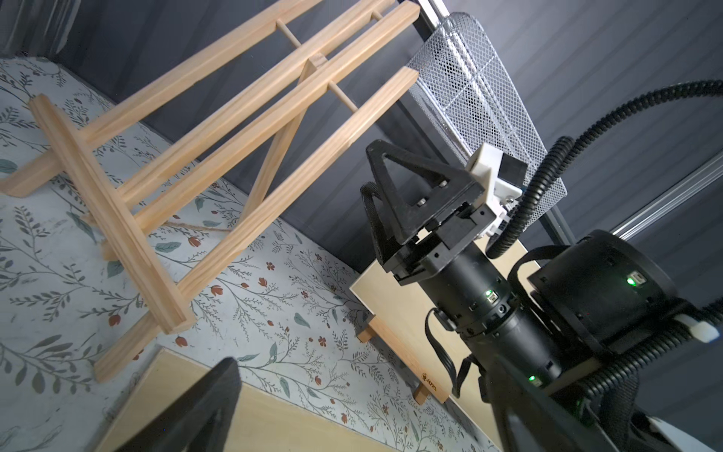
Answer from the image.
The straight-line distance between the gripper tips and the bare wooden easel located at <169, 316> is 159 mm.
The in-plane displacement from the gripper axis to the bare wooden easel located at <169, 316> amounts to 135 mm left and 45 mm down.
